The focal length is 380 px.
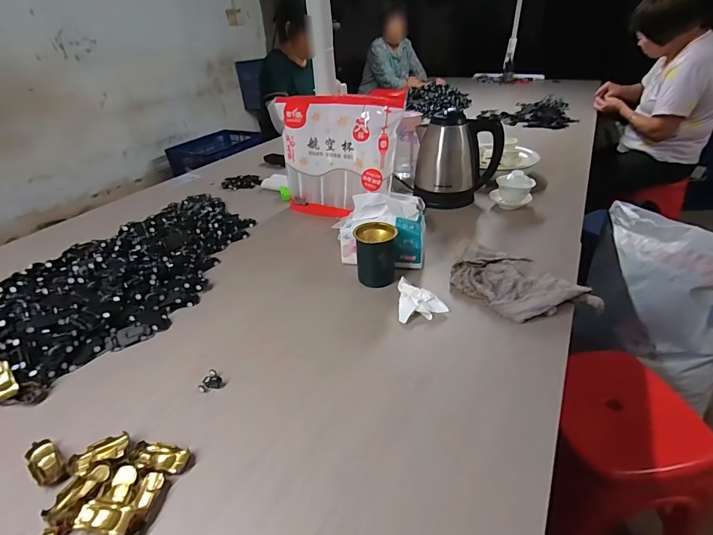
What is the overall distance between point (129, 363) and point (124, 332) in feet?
0.197

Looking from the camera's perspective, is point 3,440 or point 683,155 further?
point 683,155

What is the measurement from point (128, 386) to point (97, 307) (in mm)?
158

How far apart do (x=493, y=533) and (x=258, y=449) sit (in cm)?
25.9

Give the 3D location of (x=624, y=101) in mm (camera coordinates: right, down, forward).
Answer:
(1220, -755, 1721)

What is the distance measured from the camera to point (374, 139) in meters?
0.829

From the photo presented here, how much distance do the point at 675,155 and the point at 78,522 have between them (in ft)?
7.129

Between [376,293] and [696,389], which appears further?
[696,389]

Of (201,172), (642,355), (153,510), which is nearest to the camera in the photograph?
(153,510)

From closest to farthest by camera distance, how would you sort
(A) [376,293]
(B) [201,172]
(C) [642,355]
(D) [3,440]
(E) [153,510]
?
(E) [153,510] < (D) [3,440] < (A) [376,293] < (C) [642,355] < (B) [201,172]

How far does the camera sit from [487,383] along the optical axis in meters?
0.504

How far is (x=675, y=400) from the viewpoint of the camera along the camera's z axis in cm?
76.6

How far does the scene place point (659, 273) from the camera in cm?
91.5

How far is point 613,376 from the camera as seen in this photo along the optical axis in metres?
0.802

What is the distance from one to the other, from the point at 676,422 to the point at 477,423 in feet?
1.867

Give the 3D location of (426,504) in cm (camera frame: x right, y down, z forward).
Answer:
(7.1, 24.1, 38.3)

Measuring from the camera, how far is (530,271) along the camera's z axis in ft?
2.160

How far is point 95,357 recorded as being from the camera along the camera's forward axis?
57.4 cm

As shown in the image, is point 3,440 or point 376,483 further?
point 3,440

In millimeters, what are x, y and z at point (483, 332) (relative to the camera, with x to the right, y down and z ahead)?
(198, 102, 590)

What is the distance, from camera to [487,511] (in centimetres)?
37.3

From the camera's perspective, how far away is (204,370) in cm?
55.1

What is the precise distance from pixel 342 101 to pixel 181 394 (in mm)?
662
